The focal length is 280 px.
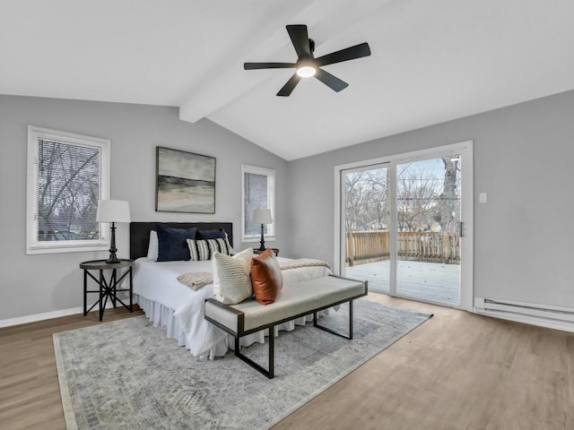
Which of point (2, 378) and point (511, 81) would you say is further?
point (511, 81)

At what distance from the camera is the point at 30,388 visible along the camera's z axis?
1.95 metres

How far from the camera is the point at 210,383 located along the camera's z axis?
6.56 feet

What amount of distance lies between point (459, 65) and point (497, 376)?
2.81m

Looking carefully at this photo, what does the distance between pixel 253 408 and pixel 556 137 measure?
395cm

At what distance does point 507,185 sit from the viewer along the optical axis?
3.34 metres

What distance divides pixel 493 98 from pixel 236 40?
2963mm

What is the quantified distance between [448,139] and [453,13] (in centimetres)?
184

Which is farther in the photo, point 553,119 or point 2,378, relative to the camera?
point 553,119

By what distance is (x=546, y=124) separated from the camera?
3.12m

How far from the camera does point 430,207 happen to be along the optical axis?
4031 millimetres

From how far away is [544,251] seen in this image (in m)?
3.09

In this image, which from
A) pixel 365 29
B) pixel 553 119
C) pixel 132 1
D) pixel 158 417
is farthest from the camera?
pixel 553 119

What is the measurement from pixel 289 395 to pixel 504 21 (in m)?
3.31

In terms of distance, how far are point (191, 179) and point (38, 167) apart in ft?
6.10

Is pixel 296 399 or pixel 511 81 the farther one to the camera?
pixel 511 81

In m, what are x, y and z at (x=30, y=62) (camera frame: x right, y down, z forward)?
(-2.31, -1.38, 2.55)

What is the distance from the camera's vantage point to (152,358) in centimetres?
235

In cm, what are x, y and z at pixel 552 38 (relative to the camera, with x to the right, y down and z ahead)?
(227, -151, 242)

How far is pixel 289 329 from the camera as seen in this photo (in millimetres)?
2898

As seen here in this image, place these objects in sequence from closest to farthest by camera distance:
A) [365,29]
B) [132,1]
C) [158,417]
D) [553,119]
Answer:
[158,417] → [132,1] → [365,29] → [553,119]

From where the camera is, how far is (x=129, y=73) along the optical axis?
9.96ft

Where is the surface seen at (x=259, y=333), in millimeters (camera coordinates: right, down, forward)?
(-253, 1100, 2613)
